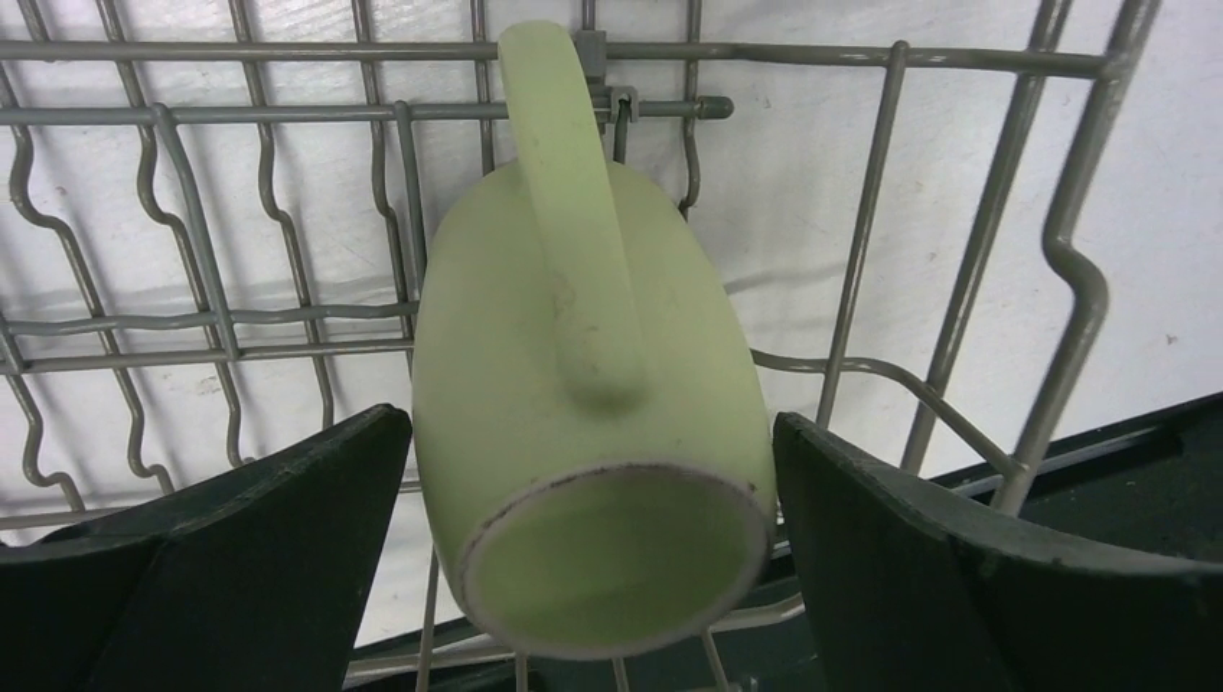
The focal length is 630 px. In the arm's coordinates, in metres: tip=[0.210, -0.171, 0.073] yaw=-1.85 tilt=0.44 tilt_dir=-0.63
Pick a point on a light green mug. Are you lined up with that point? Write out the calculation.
Light green mug: pixel (596, 457)
Going straight down, the gripper lands at: (586, 424)
Gap right in the picture ≈ -0.004 m
Gap up in the picture ≈ 0.025 m (measured in the arm's xy plane; from this camera angle, the point appears below the landing spot)
Picture right, in the arm's axes = (cos(yaw), sin(yaw)) = (cos(-1.85), sin(-1.85)) = (-0.276, -0.961)
Picture up, in the arm's axes = (-sin(yaw), cos(yaw)) = (0.961, -0.276)
Move = gap right * picture right + gap up * picture up = -0.004 * (-0.276, -0.961) + 0.025 * (0.961, -0.276) = (0.025, -0.003) m
Goal = tip + move = (0.210, -0.171) + (0.025, -0.003) = (0.235, -0.174) m
Distance to move = sqrt(0.025^2 + (-0.003)^2) = 0.025 m
Lined up (within 0.02 m)? 0.025 >= 0.02, so no
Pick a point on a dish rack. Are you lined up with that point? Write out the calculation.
Dish rack: pixel (39, 46)
Going straight down, the gripper lands at: (586, 424)
Gap right in the picture ≈ -0.124 m
Gap up in the picture ≈ 0.081 m
Picture right, in the arm's axes = (cos(yaw), sin(yaw)) = (cos(-1.85), sin(-1.85)) = (-0.276, -0.961)
Picture up, in the arm's axes = (-sin(yaw), cos(yaw)) = (0.961, -0.276)
Move = gap right * picture right + gap up * picture up = -0.124 * (-0.276, -0.961) + 0.081 * (0.961, -0.276) = (0.112, 0.097) m
Goal = tip + move = (0.210, -0.171) + (0.112, 0.097) = (0.322, -0.074) m
Distance to move = sqrt(0.112^2 + 0.097^2) = 0.148 m
Lined up (within 0.02 m)? 0.148 >= 0.02, so no
